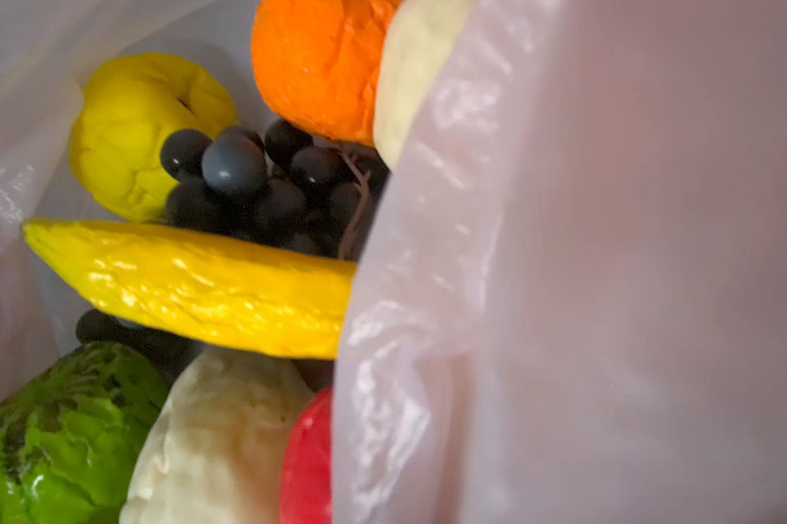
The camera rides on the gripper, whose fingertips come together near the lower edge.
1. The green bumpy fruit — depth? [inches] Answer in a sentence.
The camera sees the green bumpy fruit at a depth of 6.7 inches.
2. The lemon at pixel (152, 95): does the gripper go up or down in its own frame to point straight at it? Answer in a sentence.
For pointing at the lemon at pixel (152, 95), the required vertical shift in the gripper's own frame is up.
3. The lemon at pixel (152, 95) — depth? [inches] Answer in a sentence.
The camera sees the lemon at pixel (152, 95) at a depth of 7.0 inches.
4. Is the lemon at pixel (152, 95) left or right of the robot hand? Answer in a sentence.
From the hand's current position, the lemon at pixel (152, 95) is to the left.
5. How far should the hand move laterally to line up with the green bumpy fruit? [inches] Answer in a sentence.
The off-center distance of the green bumpy fruit from the gripper centerline is 5.3 inches left.
